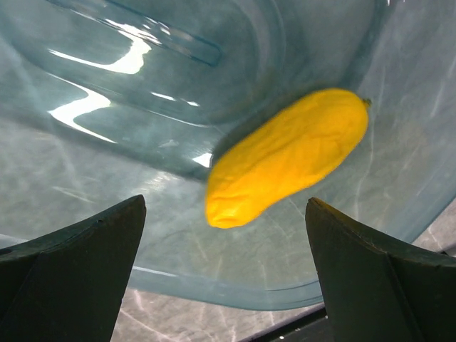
### How should I move, left or right, to get my gripper in line with the food?
right

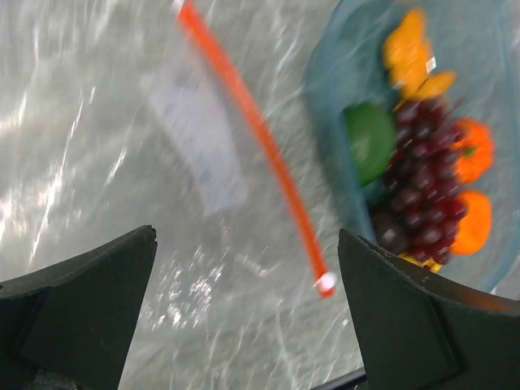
### How should I move, left or right, to get my gripper in line with the green avocado?
right

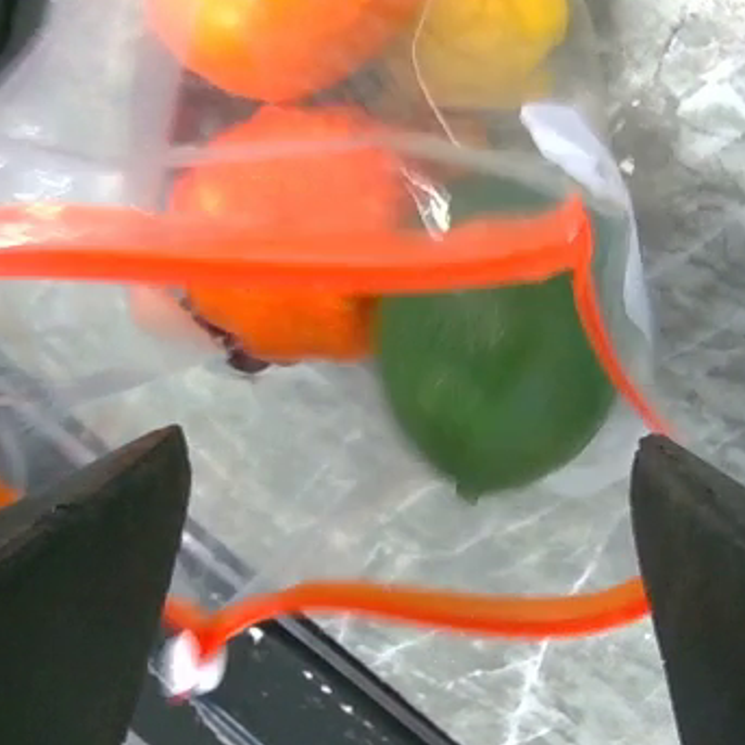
### How should I move, left or right, to get my gripper in line with the green avocado?
right

